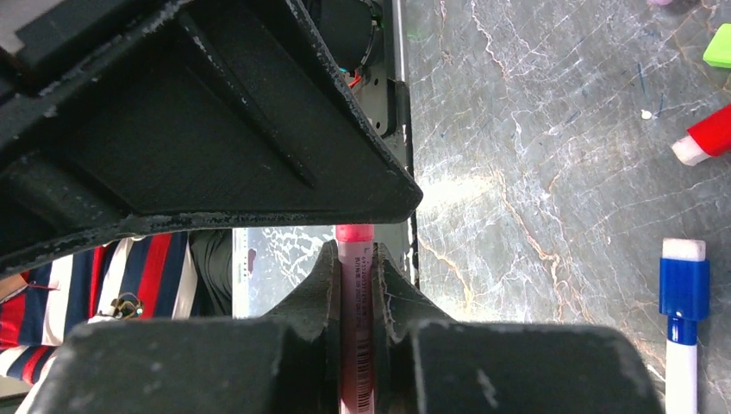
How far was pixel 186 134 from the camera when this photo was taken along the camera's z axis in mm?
84

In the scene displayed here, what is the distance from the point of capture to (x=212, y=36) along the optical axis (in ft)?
0.27

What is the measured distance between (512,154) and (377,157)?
13.9cm

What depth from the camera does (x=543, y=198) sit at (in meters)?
0.20

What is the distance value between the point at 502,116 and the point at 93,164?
0.703 feet

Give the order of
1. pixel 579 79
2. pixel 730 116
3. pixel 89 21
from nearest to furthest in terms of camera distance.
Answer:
1. pixel 89 21
2. pixel 730 116
3. pixel 579 79

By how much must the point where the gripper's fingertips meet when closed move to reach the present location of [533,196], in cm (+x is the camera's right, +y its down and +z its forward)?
(9.7, -2.4, 6.1)

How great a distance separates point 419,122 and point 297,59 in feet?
0.69

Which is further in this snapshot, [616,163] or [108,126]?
[616,163]

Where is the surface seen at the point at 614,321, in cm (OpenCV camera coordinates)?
(11.7, 5.3, 17.3)

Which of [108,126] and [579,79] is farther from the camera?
[579,79]

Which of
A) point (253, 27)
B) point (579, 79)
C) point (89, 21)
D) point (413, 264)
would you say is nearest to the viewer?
point (89, 21)

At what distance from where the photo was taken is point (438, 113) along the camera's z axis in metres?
0.28

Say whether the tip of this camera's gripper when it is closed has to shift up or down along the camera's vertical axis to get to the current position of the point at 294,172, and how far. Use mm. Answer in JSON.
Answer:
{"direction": "up", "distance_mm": 26}

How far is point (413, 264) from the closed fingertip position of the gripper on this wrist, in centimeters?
15.5

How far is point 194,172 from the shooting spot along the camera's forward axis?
85mm

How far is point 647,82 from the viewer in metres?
0.16

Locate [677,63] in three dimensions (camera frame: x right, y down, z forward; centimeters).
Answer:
(13.2, -6.1, 15.5)

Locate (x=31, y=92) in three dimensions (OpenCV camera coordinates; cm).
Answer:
(-5.5, -1.9, 6.1)

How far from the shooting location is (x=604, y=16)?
18.0 cm

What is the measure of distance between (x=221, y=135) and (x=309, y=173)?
0.078ft

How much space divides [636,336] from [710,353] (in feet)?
0.08

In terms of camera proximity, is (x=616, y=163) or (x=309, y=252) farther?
(x=309, y=252)

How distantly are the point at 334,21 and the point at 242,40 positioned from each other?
24.7 centimetres

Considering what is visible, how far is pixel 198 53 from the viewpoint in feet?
0.25

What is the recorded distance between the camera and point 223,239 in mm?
906

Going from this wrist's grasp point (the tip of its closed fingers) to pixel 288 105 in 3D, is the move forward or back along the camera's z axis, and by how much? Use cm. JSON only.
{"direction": "back", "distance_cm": 5.4}
